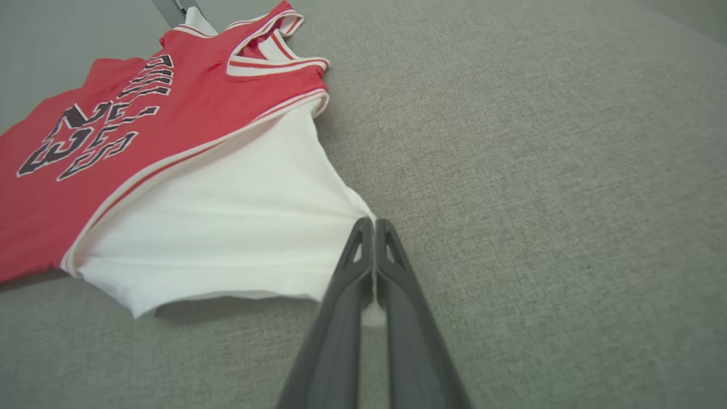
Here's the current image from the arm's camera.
### Which sits in front relative to the camera, the surface at [569, 253] or the surface at [617, 117]?
the surface at [569, 253]

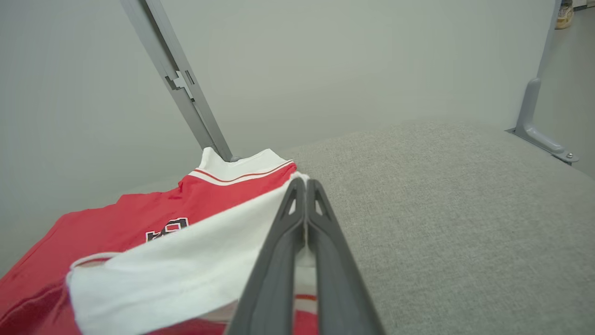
### Which sits in front relative to the camera, the surface at [94, 235] or the surface at [288, 51]?
the surface at [94, 235]

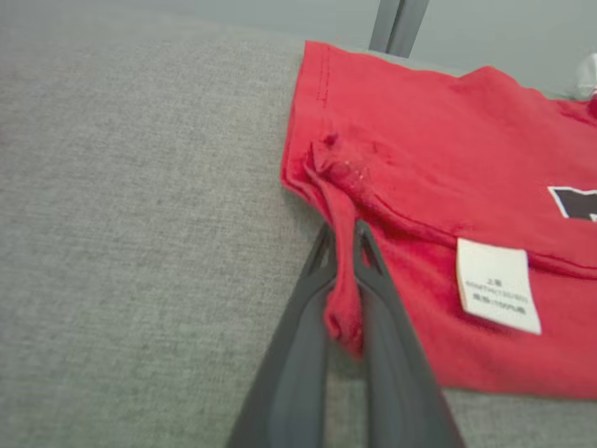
### Which sits in front relative to the camera, the surface at [490, 94] or the surface at [241, 275]?
the surface at [241, 275]

